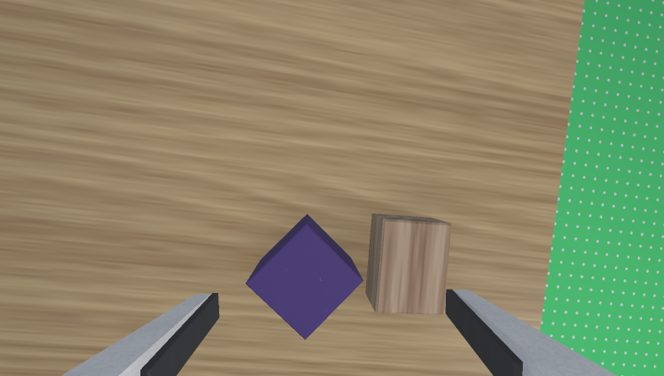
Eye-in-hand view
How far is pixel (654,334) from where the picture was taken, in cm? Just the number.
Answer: 108.1
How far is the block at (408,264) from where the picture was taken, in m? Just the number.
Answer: 0.152
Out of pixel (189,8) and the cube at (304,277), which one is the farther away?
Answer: pixel (189,8)
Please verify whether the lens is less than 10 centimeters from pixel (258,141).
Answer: no
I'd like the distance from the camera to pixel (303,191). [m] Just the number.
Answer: 0.176
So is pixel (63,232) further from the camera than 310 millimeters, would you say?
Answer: no
